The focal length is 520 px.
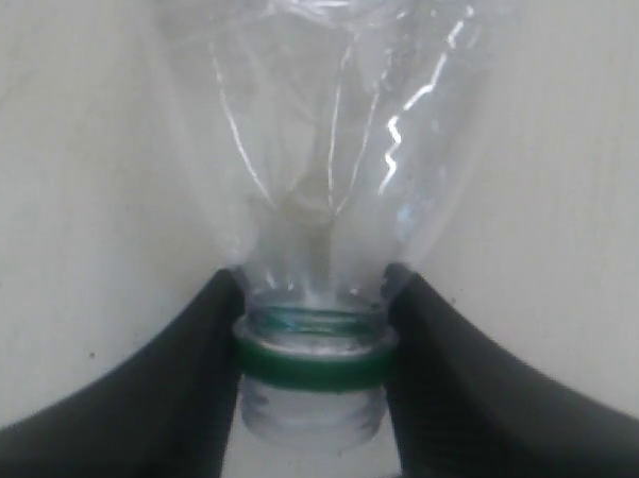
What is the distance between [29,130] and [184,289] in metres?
0.054

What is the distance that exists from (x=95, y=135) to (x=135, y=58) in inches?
0.84

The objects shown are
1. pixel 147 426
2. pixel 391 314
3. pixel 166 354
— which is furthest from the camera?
pixel 391 314

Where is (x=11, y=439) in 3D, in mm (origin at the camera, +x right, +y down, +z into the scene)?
(-38, 24, 65)

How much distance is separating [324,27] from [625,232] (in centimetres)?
9.1

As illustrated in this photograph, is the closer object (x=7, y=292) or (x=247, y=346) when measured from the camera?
(x=247, y=346)

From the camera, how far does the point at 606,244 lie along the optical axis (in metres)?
0.134

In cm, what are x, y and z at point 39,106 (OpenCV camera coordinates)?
(-6.8, -3.2, 12.7)

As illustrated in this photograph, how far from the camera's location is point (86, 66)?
0.415 feet

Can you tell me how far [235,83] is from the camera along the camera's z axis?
128 millimetres

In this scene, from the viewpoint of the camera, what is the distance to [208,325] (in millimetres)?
98

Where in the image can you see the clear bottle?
(333,143)

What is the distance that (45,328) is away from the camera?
129mm

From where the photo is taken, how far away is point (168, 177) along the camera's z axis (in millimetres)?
130

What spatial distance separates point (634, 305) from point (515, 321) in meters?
0.029

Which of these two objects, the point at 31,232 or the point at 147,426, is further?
the point at 31,232

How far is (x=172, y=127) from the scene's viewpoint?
0.423 feet

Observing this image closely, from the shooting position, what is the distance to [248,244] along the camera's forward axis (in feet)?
0.431
